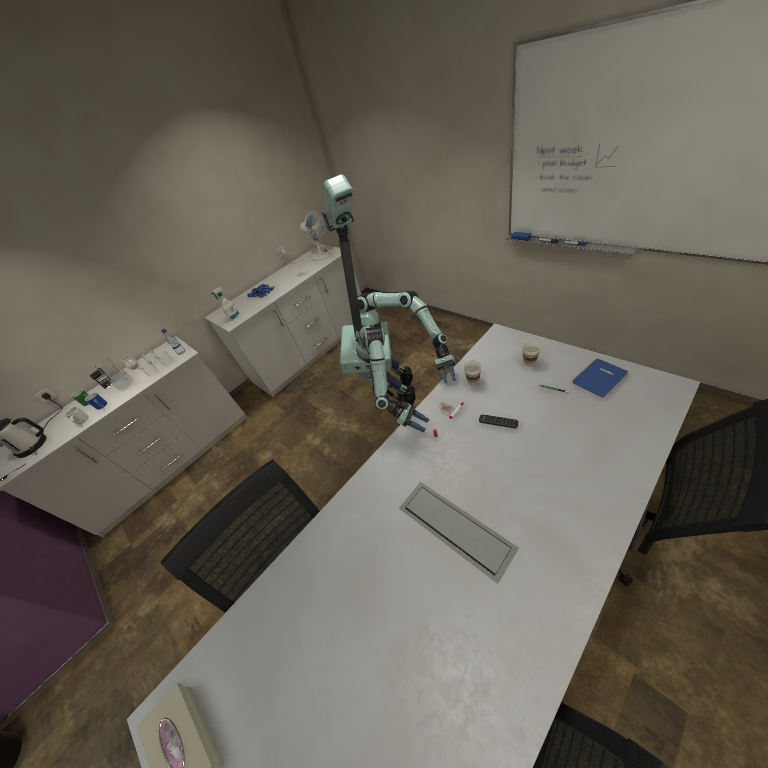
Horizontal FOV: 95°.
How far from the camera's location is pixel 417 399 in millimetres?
2846

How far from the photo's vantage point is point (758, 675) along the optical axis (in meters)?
1.406

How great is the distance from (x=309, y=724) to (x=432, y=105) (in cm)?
321.2

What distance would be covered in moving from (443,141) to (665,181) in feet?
4.549

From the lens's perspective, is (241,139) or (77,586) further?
(241,139)

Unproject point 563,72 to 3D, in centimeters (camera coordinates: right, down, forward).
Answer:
(91.9, -159.6, 177.7)

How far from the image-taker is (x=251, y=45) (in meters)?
2.519

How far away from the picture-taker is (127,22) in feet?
6.707

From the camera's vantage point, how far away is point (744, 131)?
4.956 ft

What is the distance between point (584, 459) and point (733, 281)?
1450 millimetres

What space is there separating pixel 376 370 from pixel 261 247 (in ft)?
7.246

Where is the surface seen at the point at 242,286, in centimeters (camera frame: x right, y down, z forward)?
(-126.9, -87.4, 311.2)

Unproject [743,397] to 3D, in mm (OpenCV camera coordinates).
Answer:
(2285, 86, 2205)

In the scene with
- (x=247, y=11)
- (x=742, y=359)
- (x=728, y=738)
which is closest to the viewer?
(x=728, y=738)

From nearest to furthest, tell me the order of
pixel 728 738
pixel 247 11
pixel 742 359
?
pixel 728 738, pixel 742 359, pixel 247 11

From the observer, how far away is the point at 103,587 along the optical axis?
2.317 metres

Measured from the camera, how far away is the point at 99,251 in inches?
91.44

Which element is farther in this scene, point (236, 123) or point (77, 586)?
point (236, 123)

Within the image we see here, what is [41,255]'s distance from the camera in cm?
213.4

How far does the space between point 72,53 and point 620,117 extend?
2978 mm

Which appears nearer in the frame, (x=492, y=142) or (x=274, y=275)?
(x=492, y=142)

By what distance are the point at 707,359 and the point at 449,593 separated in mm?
2273

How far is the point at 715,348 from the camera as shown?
7.019 ft
